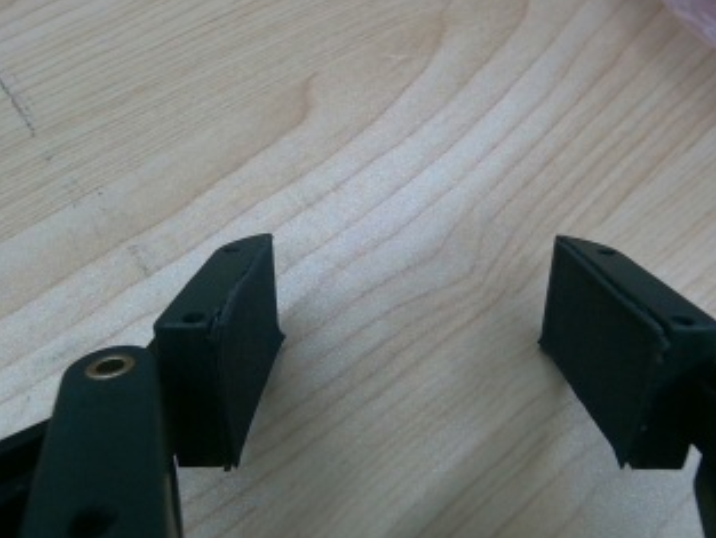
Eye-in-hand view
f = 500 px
Query: Of the spot at (703, 298) and the spot at (456, 99), is the latter farther from the camera? (yes/no)
Result: Yes
Query: Of the spot at (605, 202) and the spot at (625, 383), is the latter farther from the camera? (yes/no)
Result: No
Query: Of the spot at (126, 138) and the spot at (479, 516), is the latter farther from the camera? (yes/no)
Result: No
Query: What's the distance from my viewpoint to the spot at (309, 456)?
Result: I'd estimate 99 millimeters.
Query: Could you tell me how far apart the spot at (605, 202) and the spot at (625, 383) really are?
Result: I'd say 66 millimeters.
